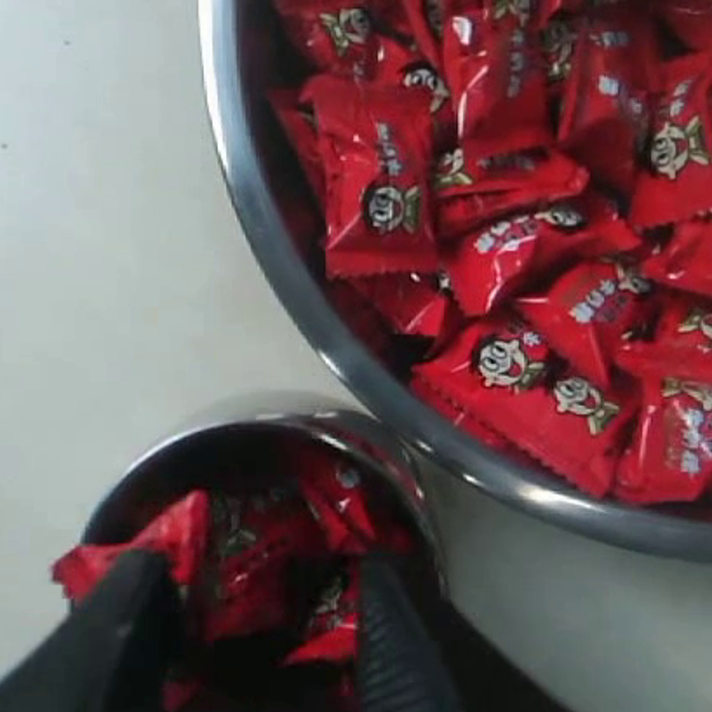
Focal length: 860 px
To center the steel bowl at pixel (288, 296) on the tool axis, the gripper moves 0.6 cm to the right and 2.4 cm up.
Moving straight along its axis, the tool tip reaches the level of the small steel cup at pixel (227, 423) after 3.5 cm.
Aiming the tool tip at the red candies at pixel (549, 209) without moving forward requires 6.6 cm to the right and 4.0 cm up.
Along the tool axis, the steel bowl at pixel (288, 296) sits beyond the tool tip by 8.0 cm.
For the TCP to aim directly at the small steel cup at pixel (227, 423), the required in-plane correction is 0.6 cm to the left and 1.3 cm up.
The gripper's remaining advance to be level with the red candies at pixel (549, 209) is 9.7 cm.
